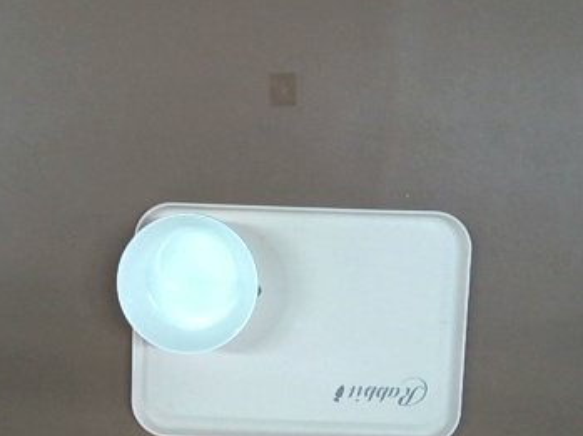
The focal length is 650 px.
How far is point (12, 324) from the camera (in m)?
0.612
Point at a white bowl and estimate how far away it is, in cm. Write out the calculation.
Position in the image: (186, 269)
Edges: (117, 283), (258, 283)
Size in the image = 258 - 117 = 141 px
Real size ≈ 12.1 cm
Distance from the camera = focal length × real size / size in the image = 650 × 12.1 / 141 = 55.8 cm
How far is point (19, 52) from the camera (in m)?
0.591
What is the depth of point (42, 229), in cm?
60.4
